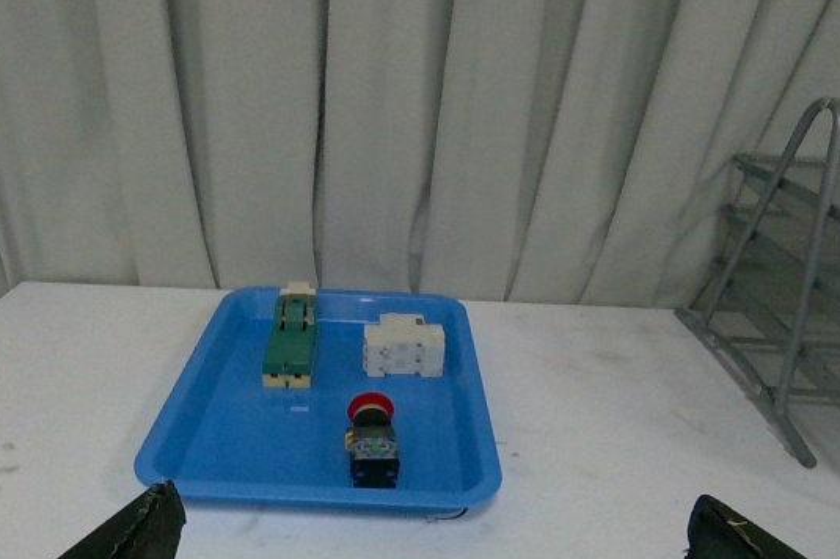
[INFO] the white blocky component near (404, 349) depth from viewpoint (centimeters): 59.5
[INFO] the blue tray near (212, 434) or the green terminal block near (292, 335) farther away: green terminal block
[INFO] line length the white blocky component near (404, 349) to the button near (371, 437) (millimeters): 144
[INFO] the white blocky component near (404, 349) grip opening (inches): 3.0
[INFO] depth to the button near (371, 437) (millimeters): 472
